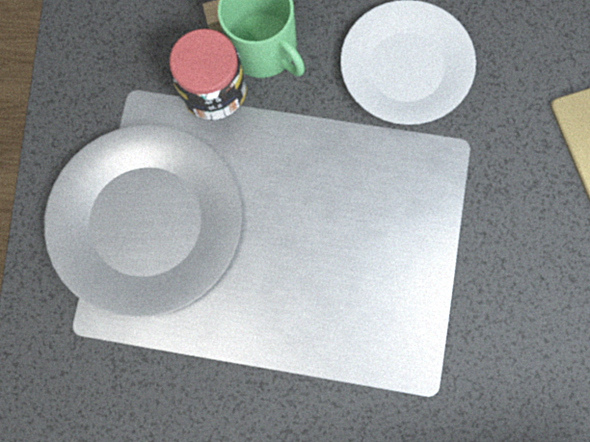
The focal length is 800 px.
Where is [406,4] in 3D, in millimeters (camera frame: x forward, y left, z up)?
(1034, -143, 279)

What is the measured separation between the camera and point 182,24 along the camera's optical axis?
1062 millimetres

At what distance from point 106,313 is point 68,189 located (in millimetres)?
162

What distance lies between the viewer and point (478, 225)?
3.227 feet

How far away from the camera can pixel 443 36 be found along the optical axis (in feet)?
3.386

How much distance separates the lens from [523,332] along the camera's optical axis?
95.2cm

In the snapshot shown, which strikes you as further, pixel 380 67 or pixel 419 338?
pixel 380 67

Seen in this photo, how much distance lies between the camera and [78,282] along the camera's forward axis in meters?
0.971

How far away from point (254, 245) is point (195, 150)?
140 millimetres

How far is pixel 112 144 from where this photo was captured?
1.011 metres

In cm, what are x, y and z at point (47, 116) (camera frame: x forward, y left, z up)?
(103.9, 31.9, 13.6)

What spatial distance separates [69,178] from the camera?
100.2 centimetres

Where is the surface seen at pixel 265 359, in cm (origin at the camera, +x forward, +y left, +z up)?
(95.5, 3.5, -16.5)

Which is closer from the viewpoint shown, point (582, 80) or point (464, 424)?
point (464, 424)

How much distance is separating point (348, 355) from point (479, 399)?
0.160 metres

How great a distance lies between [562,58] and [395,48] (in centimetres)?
21.4

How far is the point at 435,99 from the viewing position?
1014 millimetres

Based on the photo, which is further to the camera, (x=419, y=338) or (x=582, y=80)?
(x=582, y=80)

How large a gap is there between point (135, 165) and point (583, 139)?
55.9cm

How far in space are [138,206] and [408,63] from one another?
1.276ft

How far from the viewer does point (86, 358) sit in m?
0.964
